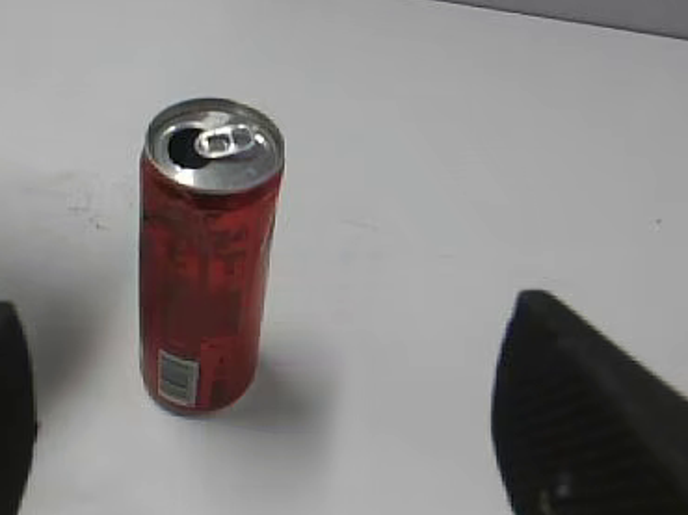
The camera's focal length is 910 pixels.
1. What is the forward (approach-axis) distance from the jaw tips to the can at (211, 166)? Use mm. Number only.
209
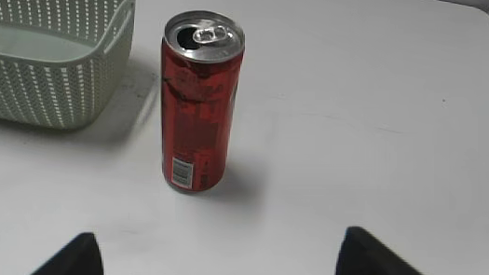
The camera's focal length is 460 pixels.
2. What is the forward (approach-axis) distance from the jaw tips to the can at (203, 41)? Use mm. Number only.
208
